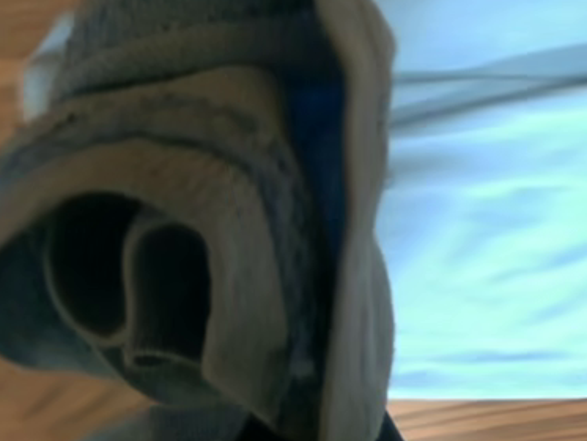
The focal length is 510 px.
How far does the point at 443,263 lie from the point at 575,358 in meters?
0.090

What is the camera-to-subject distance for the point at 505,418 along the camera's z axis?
26.5 cm

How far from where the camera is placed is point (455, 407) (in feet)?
0.866

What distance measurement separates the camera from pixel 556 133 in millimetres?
198

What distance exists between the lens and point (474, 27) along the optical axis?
18.3 cm

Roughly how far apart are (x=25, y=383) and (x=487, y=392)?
0.777 feet

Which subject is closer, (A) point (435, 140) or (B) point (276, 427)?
(B) point (276, 427)

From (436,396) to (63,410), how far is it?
19.6 cm

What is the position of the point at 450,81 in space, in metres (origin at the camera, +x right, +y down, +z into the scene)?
(0.061, -0.054, 0.192)

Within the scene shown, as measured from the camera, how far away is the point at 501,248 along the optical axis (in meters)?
0.222

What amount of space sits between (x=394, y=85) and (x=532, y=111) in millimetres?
56

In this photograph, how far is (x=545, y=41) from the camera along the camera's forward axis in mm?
183

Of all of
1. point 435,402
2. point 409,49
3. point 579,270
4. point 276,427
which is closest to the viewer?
point 276,427

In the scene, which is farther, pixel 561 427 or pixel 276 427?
pixel 561 427

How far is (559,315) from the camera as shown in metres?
0.235

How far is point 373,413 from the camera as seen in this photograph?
70mm

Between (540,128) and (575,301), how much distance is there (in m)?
0.089

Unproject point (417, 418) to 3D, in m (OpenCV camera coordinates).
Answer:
(0.066, 0.105, 0.268)

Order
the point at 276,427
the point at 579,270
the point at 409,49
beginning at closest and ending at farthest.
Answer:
the point at 276,427 < the point at 409,49 < the point at 579,270

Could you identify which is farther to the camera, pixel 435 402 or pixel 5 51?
pixel 435 402

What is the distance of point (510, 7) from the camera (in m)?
0.179

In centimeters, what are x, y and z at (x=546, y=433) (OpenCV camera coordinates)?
(13.7, 11.6, 26.9)

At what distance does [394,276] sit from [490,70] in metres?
0.097
